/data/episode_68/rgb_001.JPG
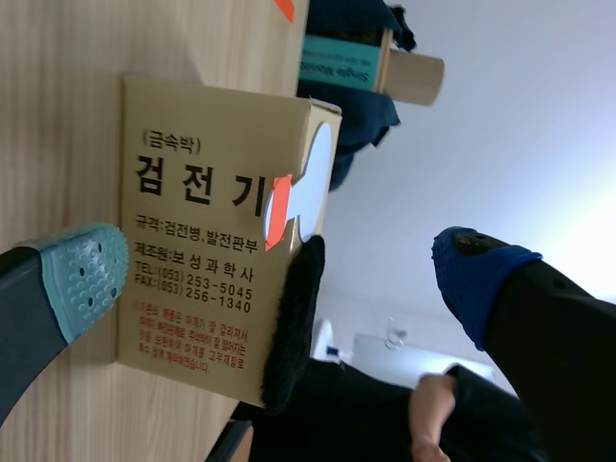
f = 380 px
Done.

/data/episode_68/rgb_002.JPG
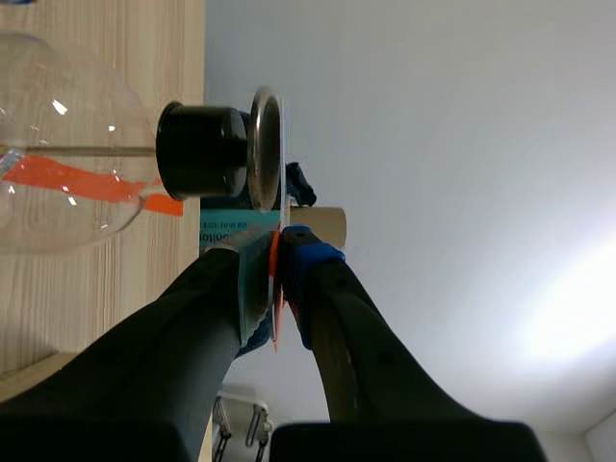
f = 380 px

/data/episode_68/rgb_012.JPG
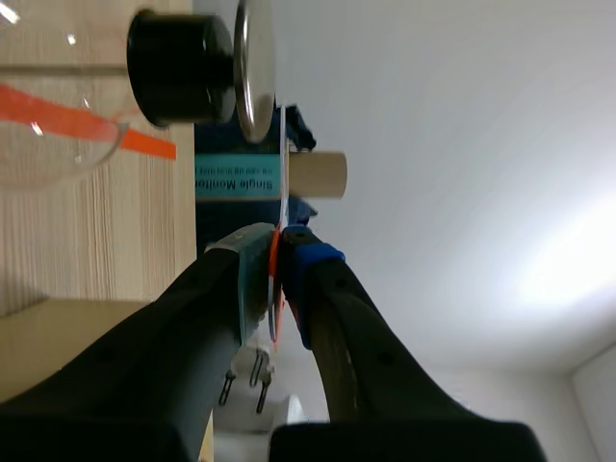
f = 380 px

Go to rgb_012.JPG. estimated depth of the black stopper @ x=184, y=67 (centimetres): 12
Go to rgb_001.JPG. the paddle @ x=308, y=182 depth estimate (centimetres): 20
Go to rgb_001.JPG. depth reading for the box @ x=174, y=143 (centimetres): 19
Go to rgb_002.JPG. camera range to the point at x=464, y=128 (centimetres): 100
